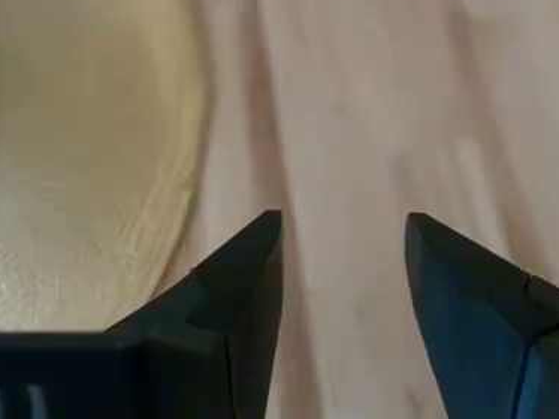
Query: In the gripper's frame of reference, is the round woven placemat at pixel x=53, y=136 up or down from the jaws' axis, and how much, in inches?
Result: 1.0 inches down.
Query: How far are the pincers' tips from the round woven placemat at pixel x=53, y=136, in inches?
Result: Roughly 8.5 inches.
